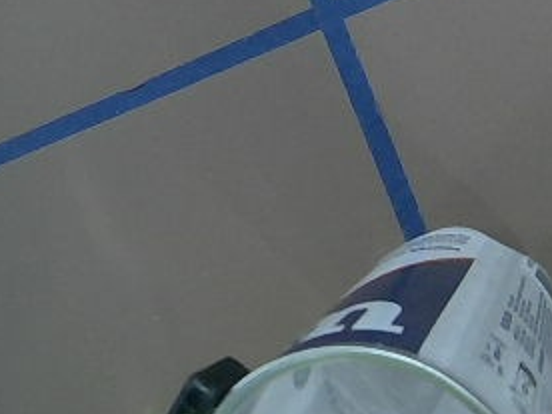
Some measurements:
Question: What's the depth of the spot at (279, 21) in this frame?
Answer: 15.8in.

Question: Estimate, in the real 3D scene, the distance from the spot at (469, 7) to the spot at (279, 21).
Answer: 3.1in.

Question: need distance the spot at (189, 321) to the spot at (469, 387)
Answer: 9.8in.

Question: The spot at (51, 309) is how far from the camera?
Answer: 17.8in.

